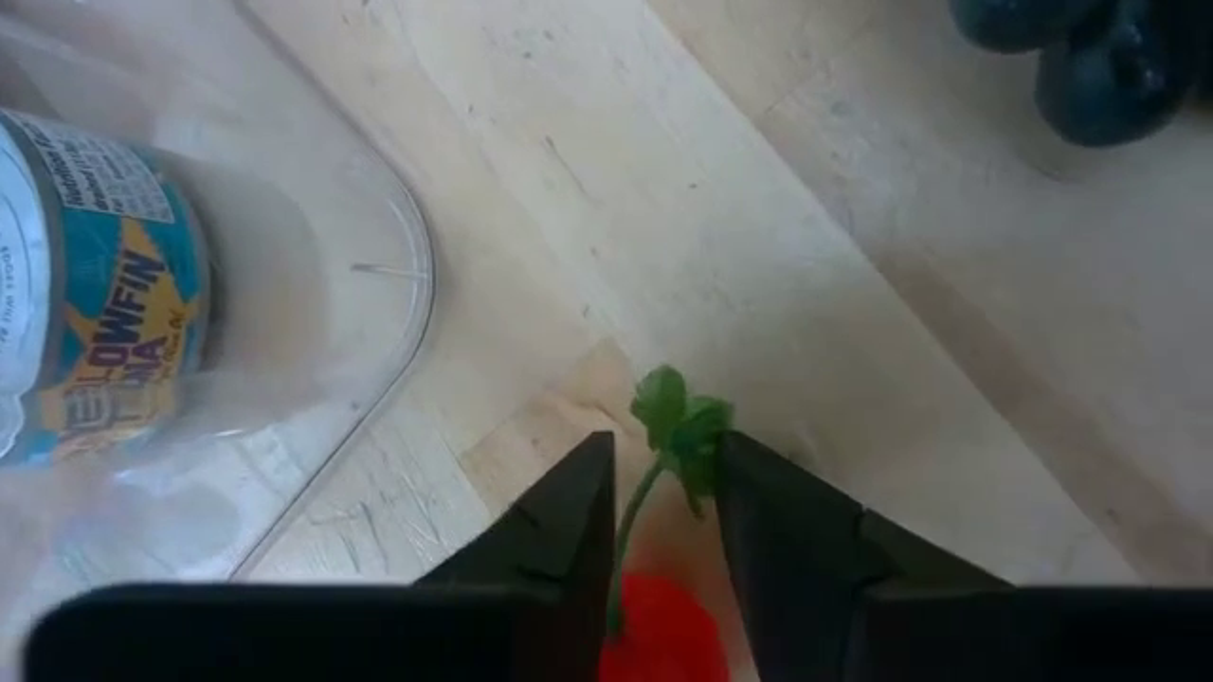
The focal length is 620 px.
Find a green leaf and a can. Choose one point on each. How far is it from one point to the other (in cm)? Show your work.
Green leaf: at (658, 404), depth ≈ 10.3 cm
Can: at (103, 245), depth ≈ 11.3 cm
Offset across the image ≈ 10.7 cm
Depth offset = 11.3 − 10.3 = 1.0 cm
Total distance = √(offset across the image² + depth offset²) = √(10.7² + 1.0²) = 10.7 cm
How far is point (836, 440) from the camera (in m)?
0.095
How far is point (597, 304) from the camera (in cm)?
10.6
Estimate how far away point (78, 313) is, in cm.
10.9
